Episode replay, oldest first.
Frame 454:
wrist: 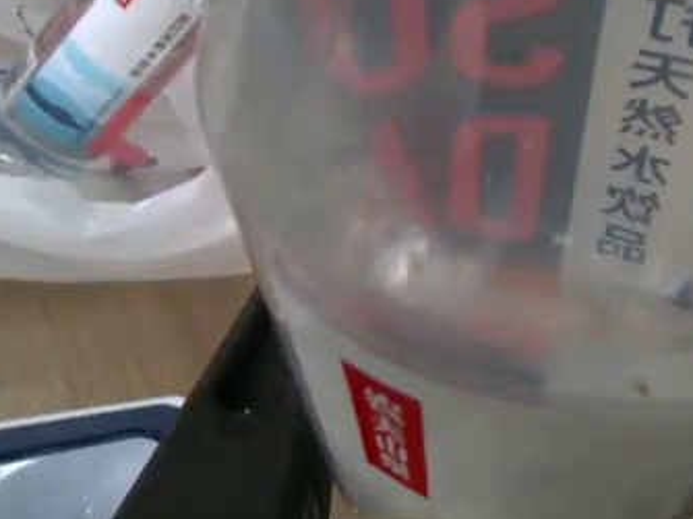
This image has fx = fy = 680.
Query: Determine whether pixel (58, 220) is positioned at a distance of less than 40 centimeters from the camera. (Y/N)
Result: Y
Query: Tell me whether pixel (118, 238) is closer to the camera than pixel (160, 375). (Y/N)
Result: Y
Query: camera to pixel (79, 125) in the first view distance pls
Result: The range from the camera to pixel (79, 125) in the first view is 34 centimeters.
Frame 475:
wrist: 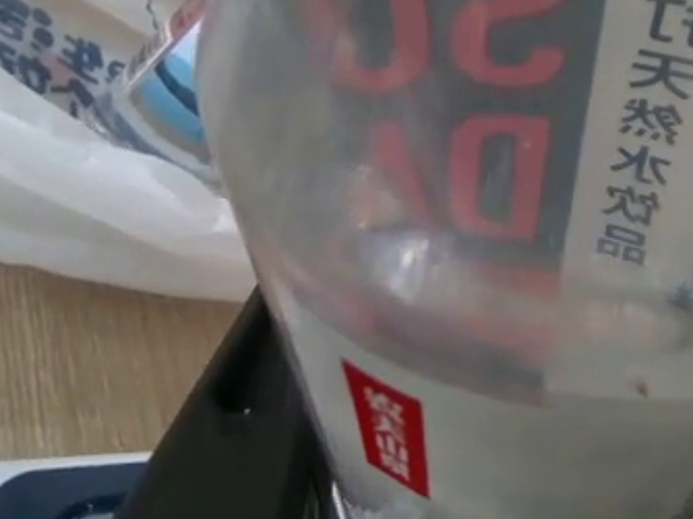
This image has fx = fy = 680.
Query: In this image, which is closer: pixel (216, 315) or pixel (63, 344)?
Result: Between pixel (216, 315) and pixel (63, 344), the one more in the foreground is pixel (63, 344).
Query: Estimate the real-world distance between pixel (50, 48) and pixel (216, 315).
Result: The vector from pixel (50, 48) to pixel (216, 315) has a length of 15 centimeters.
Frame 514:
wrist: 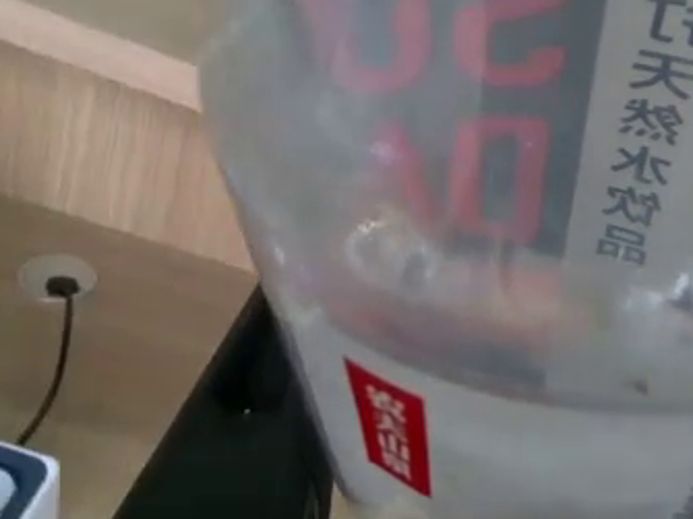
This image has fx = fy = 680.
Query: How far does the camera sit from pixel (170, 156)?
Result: The depth of pixel (170, 156) is 59 centimeters.
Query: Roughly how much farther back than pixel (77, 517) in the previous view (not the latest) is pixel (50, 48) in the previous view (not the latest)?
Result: The distance from the camera to pixel (50, 48) in the previous view (not the latest) exceeds that to pixel (77, 517) in the previous view (not the latest) by 18 centimeters.
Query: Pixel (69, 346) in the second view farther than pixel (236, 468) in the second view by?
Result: The distance from the camera to pixel (69, 346) in the second view exceeds that to pixel (236, 468) in the second view by 18 centimeters.
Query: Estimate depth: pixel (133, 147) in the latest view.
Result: Pixel (133, 147) in the latest view has a depth from the camera of 59 centimeters.
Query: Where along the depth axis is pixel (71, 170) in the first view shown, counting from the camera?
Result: The z-distance from the camera to pixel (71, 170) in the first view shown is 36 centimeters.
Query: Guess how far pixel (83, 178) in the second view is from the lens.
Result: Relative to the camera, pixel (83, 178) in the second view sits at a depth of 21 centimeters.
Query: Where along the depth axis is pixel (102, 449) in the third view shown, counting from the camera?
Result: Pixel (102, 449) in the third view shown is at a depth of 49 centimeters.
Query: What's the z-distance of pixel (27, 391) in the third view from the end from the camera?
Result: The camera sees pixel (27, 391) in the third view from the end at a depth of 32 centimeters.
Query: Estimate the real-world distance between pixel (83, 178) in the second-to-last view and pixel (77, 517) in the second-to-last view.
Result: The distance from pixel (83, 178) in the second-to-last view to pixel (77, 517) in the second-to-last view is 9 centimeters.
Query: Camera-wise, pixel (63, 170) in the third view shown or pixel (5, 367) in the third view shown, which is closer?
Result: Depth-wise, of pixel (63, 170) in the third view shown and pixel (5, 367) in the third view shown, the nearer is pixel (5, 367) in the third view shown.
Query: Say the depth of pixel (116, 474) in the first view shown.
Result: From where the picture was taken, pixel (116, 474) in the first view shown is about 25 centimeters away.
